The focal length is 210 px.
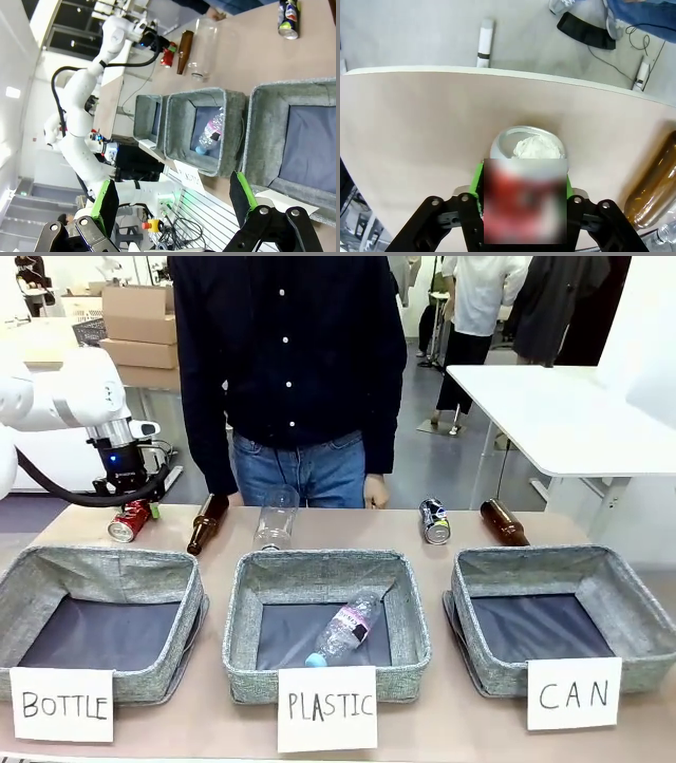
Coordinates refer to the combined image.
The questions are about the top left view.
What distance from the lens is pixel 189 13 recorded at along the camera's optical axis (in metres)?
2.708

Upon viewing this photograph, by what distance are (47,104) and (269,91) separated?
560.3 centimetres

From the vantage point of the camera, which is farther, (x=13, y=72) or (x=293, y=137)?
(x=13, y=72)

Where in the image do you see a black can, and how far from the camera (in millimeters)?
(288, 15), 404 millimeters

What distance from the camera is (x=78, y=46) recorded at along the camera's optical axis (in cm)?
515.1

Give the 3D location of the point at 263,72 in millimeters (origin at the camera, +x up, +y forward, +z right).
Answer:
(144, 517, 254)

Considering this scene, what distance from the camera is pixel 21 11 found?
2781 mm

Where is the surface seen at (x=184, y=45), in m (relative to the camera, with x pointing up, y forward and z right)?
(0.339, 0.846, 0.072)

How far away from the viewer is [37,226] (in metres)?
3.553

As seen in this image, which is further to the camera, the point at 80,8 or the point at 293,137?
the point at 80,8

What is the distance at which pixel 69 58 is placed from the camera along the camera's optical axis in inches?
195.79

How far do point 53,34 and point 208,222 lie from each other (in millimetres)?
5882

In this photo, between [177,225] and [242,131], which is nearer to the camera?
[242,131]

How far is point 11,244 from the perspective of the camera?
9.144ft

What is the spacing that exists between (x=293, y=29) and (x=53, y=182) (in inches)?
242.53

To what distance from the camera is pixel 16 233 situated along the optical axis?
10.192 feet

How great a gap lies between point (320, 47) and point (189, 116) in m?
0.485

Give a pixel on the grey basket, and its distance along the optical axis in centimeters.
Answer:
[253, 133], 41.9 centimeters

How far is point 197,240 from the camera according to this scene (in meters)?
0.802
